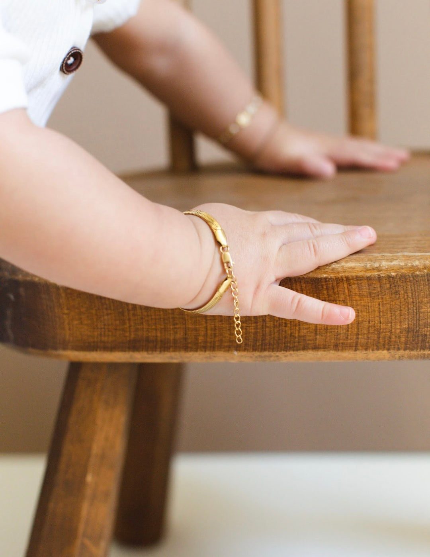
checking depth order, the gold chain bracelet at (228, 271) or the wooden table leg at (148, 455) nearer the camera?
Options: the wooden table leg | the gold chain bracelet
the gold chain bracelet
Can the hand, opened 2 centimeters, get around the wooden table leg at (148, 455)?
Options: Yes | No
No
